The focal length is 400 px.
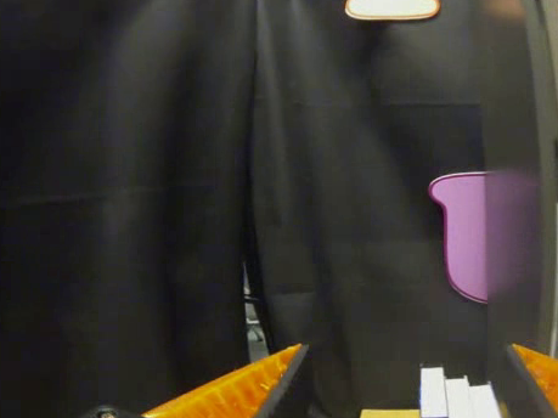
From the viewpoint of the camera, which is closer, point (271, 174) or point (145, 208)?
point (145, 208)

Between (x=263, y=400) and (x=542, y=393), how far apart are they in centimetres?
8.7

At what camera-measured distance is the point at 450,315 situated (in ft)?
2.155

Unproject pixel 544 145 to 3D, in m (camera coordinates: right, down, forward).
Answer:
(0.228, -0.063, 0.277)

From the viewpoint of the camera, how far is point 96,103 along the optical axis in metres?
0.361

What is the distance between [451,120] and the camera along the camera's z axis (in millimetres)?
608

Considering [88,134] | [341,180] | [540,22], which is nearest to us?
[540,22]

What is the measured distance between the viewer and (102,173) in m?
0.371

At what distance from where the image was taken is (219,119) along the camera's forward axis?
54.5cm

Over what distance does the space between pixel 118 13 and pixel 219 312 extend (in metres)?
0.454

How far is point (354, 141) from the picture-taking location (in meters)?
0.663

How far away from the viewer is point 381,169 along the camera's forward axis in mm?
661

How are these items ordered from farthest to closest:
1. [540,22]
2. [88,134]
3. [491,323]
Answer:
[491,323] > [88,134] > [540,22]

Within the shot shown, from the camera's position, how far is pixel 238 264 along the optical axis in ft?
1.942

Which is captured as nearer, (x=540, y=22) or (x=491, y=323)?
(x=540, y=22)

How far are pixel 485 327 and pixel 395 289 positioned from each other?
0.651ft

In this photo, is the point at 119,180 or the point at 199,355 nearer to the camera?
the point at 119,180

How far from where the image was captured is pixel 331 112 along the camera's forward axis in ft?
2.162

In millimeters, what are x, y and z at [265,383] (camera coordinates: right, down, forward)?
(-9, 69, 126)

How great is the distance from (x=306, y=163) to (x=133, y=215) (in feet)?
1.162

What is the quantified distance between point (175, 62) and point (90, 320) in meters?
0.346

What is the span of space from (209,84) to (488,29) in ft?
1.330

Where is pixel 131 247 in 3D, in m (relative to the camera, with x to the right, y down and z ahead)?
(-0.163, 0.047, 0.403)
